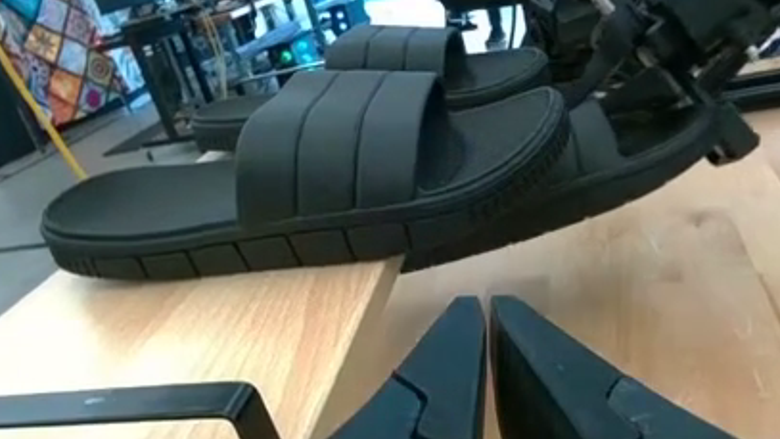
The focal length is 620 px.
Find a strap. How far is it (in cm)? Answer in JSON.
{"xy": [328, 144], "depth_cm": 25.8}
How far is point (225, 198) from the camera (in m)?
0.28
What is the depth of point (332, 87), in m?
0.29
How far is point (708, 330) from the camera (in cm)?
38.8
